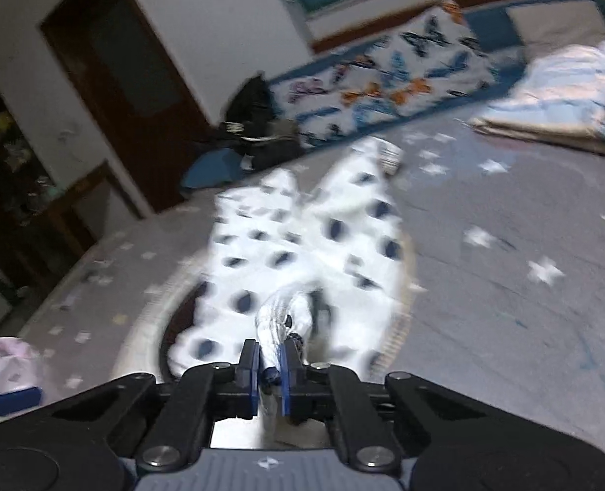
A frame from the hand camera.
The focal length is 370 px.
Between pixel (458,445) and pixel (161,296), the nearer to the camera turns out to be pixel (458,445).
Seen from the camera, pixel (273,82) lies at a depth of 75.7 inches.
Checking pixel (408,359) against pixel (49,62), the one with less depth is pixel (408,359).
The camera depth at pixel (341,48) is 71.7 inches.
The estimated distance from pixel (49,62) to pixel (408,359) is 125.3 inches.
In this image, the depth of pixel (444,399) is roughly 3.1 inches.
